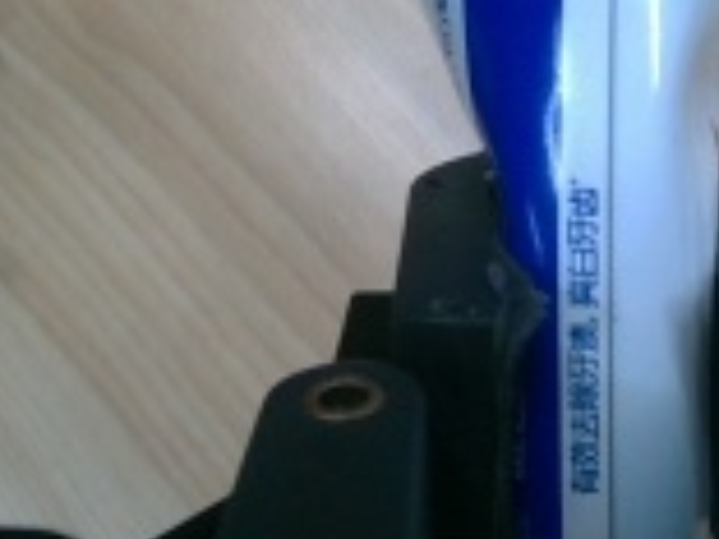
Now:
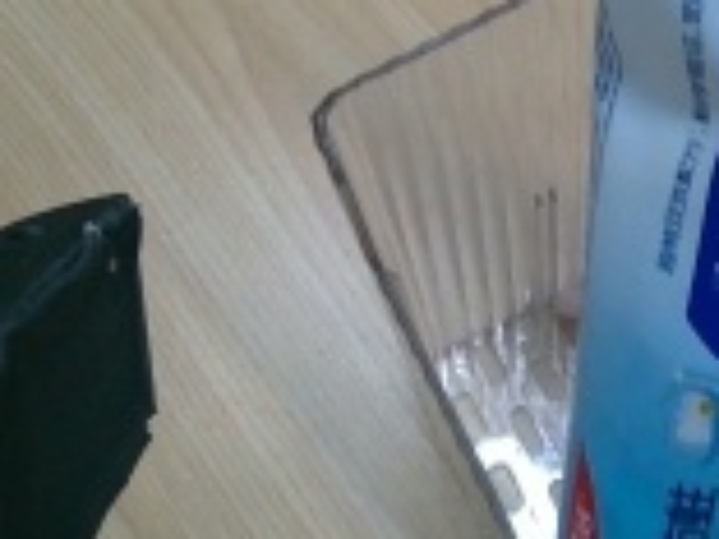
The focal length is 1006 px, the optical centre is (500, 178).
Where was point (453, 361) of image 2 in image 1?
hidden
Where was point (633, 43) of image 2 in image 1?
out of view
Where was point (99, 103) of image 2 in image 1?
out of view
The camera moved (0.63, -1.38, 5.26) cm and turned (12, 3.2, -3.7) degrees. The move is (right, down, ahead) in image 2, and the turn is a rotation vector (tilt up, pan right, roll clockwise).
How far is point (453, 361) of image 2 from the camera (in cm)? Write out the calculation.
In image 1: hidden, so can't triangulate
Depth by eye ≈ 25.3 cm
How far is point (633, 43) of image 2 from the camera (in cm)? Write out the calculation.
In image 1: out of view, so can't triangulate
Depth by eye ≈ 16.5 cm
